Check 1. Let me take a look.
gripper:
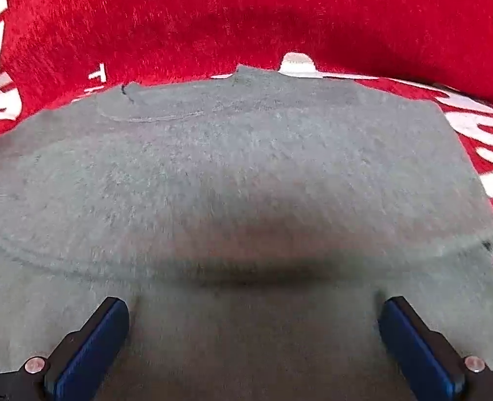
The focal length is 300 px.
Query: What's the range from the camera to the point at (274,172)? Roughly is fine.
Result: ~170 millimetres
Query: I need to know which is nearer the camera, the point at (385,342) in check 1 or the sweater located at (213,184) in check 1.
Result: the point at (385,342) in check 1
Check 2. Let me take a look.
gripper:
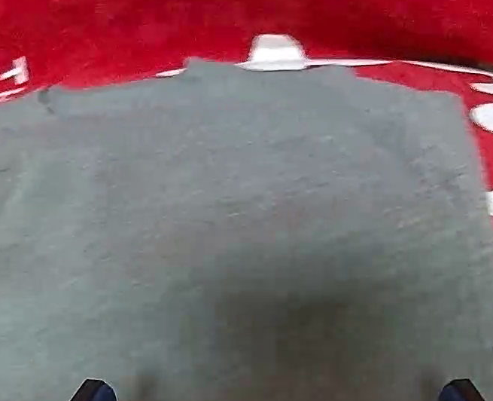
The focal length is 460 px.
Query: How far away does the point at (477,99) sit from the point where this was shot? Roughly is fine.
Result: ~293 millimetres
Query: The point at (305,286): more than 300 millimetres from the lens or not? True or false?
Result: false
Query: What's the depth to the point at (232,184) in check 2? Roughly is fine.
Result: ~217 millimetres
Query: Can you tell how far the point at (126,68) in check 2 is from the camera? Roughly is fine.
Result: ~381 millimetres
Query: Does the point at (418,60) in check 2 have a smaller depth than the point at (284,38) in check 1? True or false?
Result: false
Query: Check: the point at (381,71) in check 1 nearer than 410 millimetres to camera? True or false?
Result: true
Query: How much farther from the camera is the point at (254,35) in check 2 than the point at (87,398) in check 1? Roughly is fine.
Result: 290 millimetres
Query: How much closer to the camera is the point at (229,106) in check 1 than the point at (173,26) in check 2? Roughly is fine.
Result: 125 millimetres
